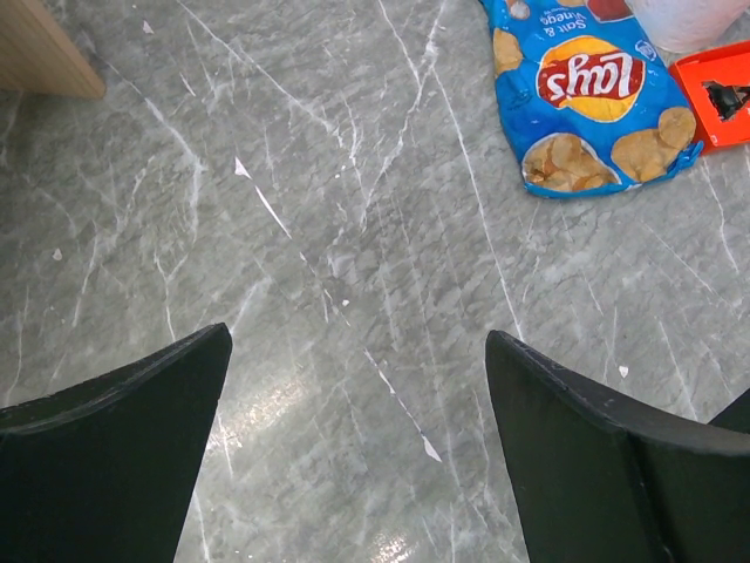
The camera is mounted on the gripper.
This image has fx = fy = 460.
The blue snack bag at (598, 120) is located 39.1 cm from the end effector's fingertips.
